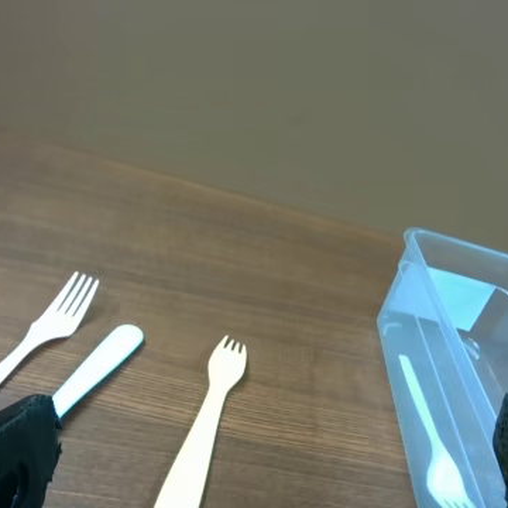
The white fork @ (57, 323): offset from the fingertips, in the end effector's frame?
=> Left 0.159 metres, down 0.117 metres, forward 0.203 metres.
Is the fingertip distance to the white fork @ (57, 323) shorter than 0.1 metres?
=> No.
